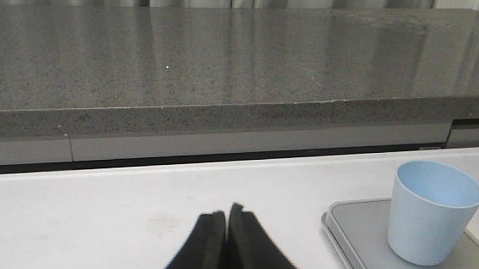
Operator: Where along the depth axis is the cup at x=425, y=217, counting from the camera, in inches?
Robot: The camera is 15.1 in from the cup at x=425, y=217.
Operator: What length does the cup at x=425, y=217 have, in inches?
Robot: I'd say 4.0 in.
